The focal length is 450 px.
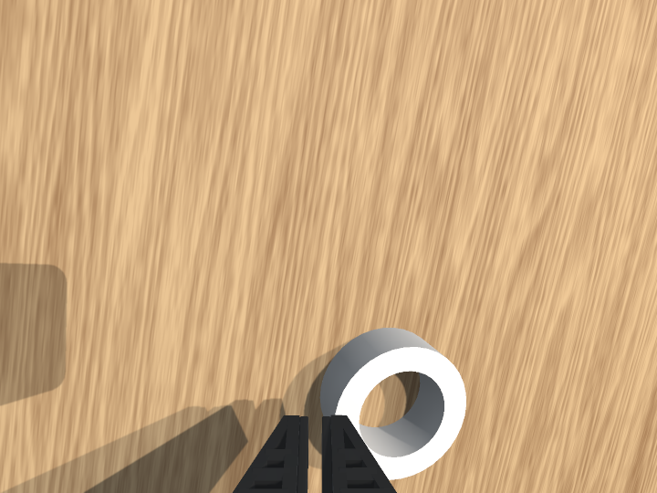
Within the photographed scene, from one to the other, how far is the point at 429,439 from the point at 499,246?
0.077 m

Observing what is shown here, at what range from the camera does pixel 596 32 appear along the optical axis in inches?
6.76

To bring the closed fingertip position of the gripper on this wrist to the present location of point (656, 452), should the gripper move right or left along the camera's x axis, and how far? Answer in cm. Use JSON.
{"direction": "right", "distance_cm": 16.5}

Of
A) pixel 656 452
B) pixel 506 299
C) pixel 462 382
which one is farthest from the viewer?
pixel 656 452

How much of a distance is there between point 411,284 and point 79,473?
13.0 cm

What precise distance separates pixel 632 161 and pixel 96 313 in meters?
0.212

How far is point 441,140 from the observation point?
16.2 centimetres

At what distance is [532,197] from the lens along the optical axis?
6.97 inches

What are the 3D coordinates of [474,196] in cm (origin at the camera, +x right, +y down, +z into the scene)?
(5.5, -1.9, 17.0)

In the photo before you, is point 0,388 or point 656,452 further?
point 656,452

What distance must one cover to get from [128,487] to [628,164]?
0.227 meters

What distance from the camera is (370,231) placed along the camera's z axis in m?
0.161

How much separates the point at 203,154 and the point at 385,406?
0.115 m

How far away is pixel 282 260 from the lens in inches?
6.08

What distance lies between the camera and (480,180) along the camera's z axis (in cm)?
16.9

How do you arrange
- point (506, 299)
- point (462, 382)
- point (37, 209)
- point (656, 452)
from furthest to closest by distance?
point (656, 452) > point (506, 299) > point (462, 382) > point (37, 209)

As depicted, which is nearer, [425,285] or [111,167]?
[111,167]

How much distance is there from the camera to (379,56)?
0.496 ft

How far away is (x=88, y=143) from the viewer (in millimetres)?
133

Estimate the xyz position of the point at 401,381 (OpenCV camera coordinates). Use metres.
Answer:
(0.028, 0.052, 0.175)

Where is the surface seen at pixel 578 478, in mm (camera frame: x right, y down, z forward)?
(117, 108, 210)

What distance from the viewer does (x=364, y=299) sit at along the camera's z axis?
0.542 feet

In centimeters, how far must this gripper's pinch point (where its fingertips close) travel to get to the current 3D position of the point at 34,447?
9.1

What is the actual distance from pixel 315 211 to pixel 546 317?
0.110 meters

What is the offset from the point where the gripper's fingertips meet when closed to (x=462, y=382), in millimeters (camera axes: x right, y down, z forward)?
(51, -7, 27)
